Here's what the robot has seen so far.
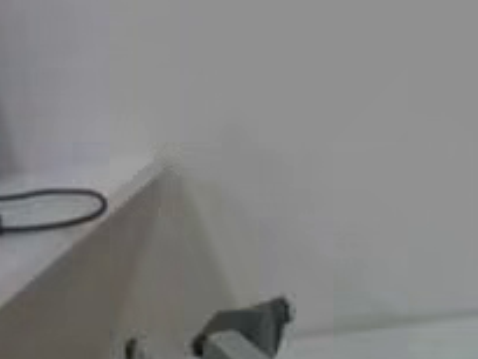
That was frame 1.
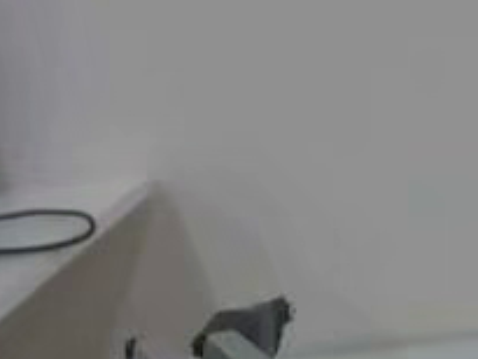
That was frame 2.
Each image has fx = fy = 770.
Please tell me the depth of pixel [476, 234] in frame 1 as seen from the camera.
approximately 70.0 centimetres
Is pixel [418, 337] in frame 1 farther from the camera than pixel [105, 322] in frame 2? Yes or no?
no
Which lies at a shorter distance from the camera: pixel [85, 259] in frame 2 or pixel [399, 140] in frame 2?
pixel [399, 140] in frame 2
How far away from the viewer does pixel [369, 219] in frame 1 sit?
approximately 72.7 centimetres
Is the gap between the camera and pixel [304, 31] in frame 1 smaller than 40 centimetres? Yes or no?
no
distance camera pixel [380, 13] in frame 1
approximately 67.0 centimetres
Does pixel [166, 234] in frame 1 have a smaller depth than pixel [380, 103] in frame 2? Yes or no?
no
